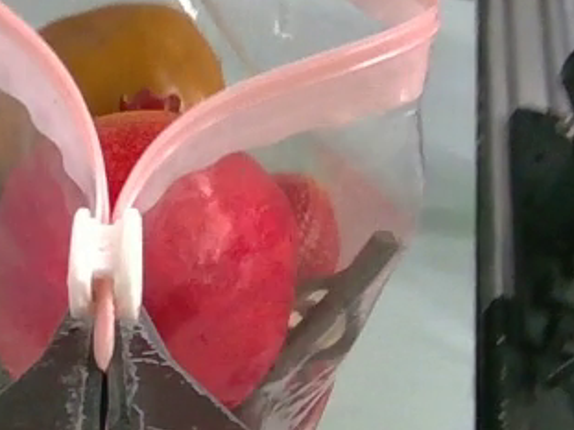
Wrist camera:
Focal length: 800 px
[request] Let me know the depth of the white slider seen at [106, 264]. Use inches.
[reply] 4.4in
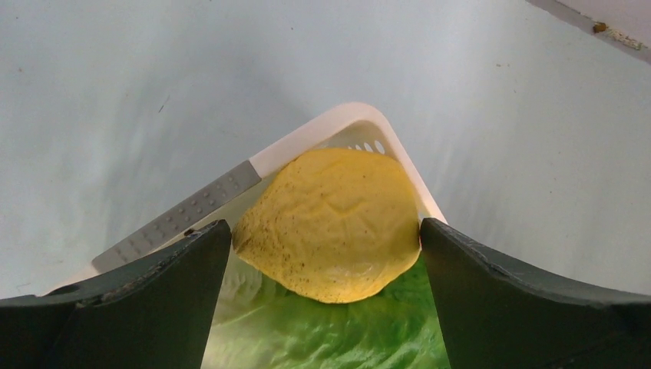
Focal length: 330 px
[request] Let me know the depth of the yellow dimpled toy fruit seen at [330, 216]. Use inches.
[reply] 5.1in
